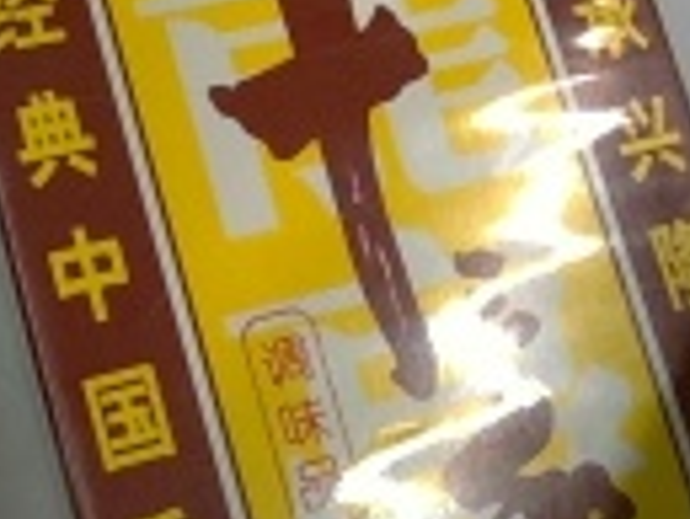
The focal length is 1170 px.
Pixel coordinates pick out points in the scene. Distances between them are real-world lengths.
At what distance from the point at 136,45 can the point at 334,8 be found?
0.016 meters

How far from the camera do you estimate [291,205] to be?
9.0 cm

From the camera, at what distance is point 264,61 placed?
0.302 ft

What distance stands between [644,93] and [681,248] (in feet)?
0.044

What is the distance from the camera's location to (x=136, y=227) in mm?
87

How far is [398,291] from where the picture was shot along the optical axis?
0.091 metres

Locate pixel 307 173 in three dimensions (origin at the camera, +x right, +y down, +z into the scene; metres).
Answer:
(-0.003, -0.007, 0.091)

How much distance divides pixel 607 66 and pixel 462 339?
0.089 ft

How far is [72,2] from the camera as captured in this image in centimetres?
8.9

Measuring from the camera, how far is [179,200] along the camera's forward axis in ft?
0.288

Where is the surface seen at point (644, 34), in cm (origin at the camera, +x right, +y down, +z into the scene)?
(2.5, -1.9, 10.2)

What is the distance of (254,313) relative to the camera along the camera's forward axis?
8.7cm

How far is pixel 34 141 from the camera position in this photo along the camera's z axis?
0.086 m

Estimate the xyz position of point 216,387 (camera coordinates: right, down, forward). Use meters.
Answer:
(-0.010, 0.009, 0.086)

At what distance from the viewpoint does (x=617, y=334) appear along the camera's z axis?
9.5 cm
